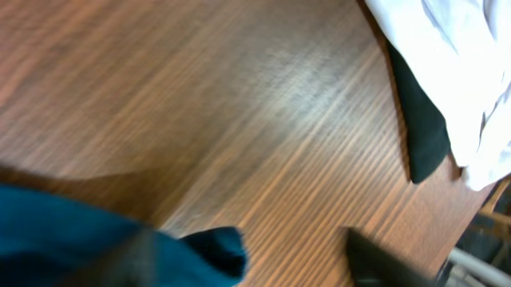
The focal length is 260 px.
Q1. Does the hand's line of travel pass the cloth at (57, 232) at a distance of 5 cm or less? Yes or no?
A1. No.

